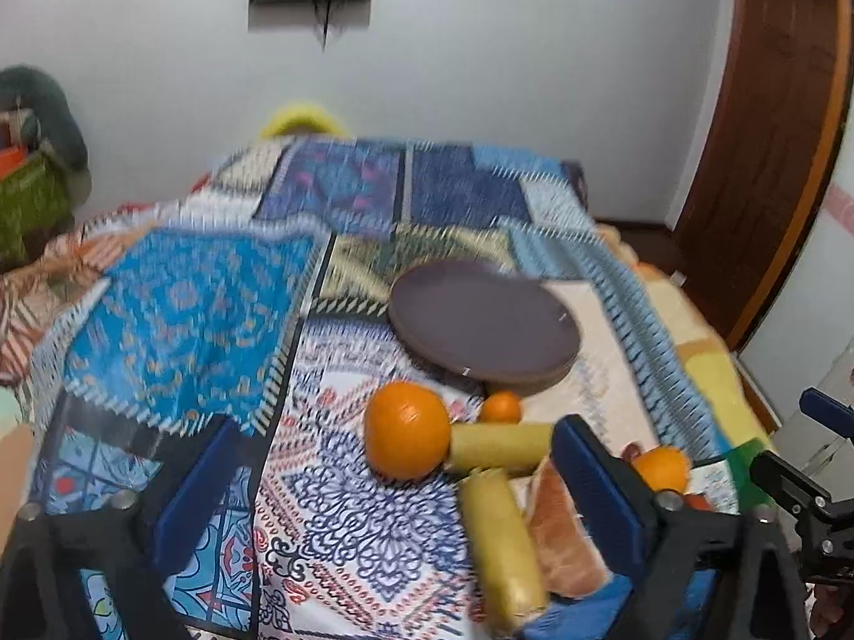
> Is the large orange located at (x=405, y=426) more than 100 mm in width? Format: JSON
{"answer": false}
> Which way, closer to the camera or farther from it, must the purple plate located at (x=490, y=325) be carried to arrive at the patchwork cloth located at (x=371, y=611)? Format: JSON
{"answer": "closer"}
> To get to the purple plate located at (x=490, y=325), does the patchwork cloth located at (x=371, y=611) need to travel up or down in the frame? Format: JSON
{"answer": "up"}
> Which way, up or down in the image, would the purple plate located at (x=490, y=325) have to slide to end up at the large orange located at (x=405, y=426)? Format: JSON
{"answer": "down"}
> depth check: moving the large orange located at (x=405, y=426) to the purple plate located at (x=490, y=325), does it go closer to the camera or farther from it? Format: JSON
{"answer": "farther"}
